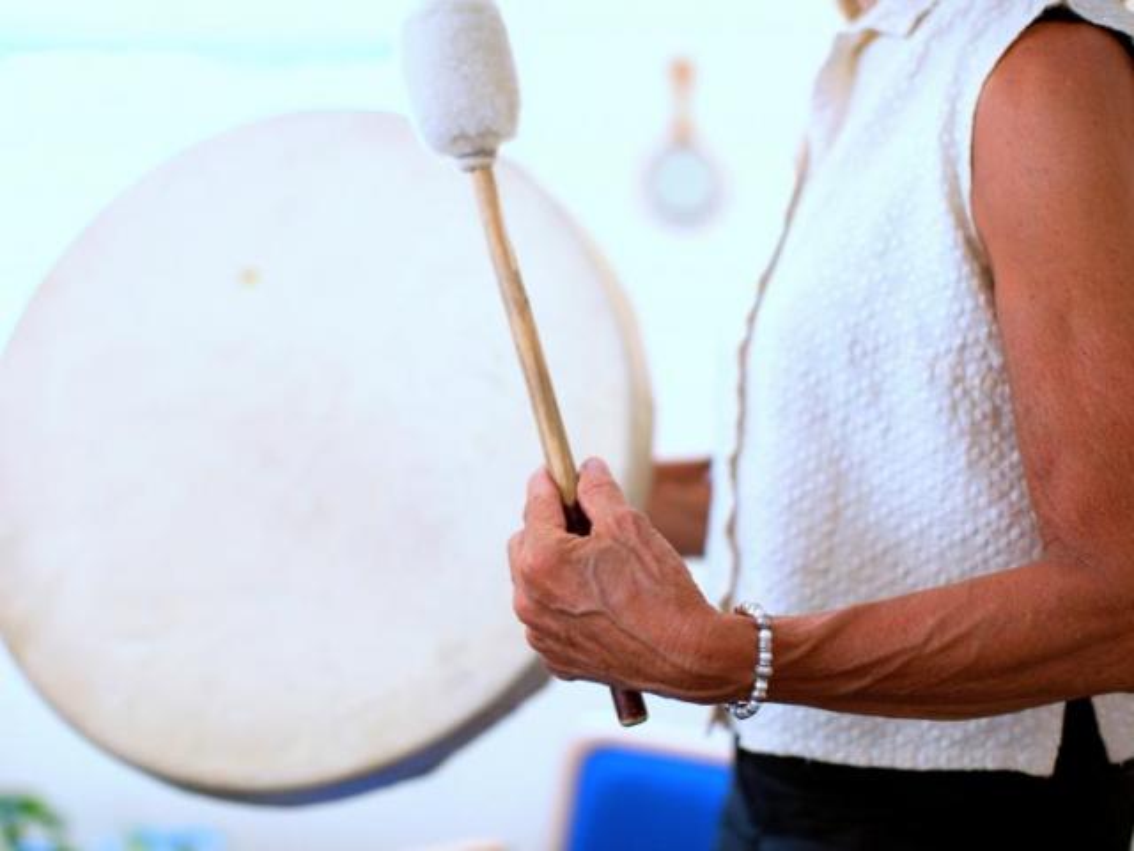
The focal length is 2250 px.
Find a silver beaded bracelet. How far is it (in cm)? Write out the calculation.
Pixel: (761, 662)
Edge pixels: (750, 717), (762, 607)
Size in the image = √((762 − 750)² + (717 − 607)²) = 111 px
Actual size ≈ 5.2 cm
Distance = focal length × actual size ÷ size in the image = 2250 × 5.2 ÷ 111 = 105.4 cm
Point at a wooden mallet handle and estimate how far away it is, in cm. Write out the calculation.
Pixel: (541, 385)
Edge pixels: (477, 172), (631, 726)
Size in the image = √((631 − 477)² + (726 − 172)²) = 575 px
Actual size ≈ 29.6 cm
Distance = focal length × actual size ÷ size in the image = 2250 × 29.6 ÷ 575 = 115.8 cm
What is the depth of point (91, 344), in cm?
146.7
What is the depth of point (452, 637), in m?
1.403
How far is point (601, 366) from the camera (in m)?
1.393
